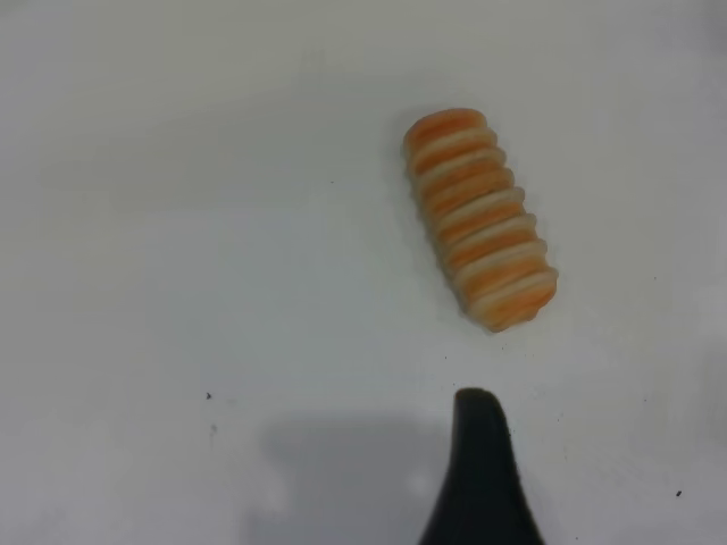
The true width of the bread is 6.2 centimeters.
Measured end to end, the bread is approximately 14.6 centimeters.
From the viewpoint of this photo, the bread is 42.6 centimeters away.
